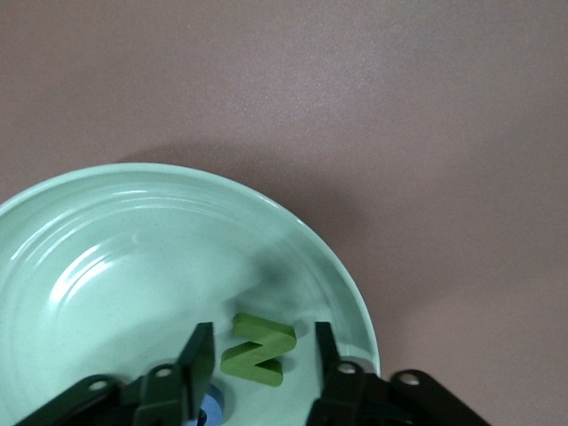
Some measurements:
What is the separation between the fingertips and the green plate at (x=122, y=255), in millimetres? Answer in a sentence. Measured at the fingertips, my distance to the green plate at (x=122, y=255) is 78mm.
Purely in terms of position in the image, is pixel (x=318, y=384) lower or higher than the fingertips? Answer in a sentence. Pixel (x=318, y=384) is lower in the image.
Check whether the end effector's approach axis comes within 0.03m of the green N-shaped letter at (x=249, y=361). Yep
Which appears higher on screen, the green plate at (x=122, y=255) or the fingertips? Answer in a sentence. The green plate at (x=122, y=255) is higher in the image.
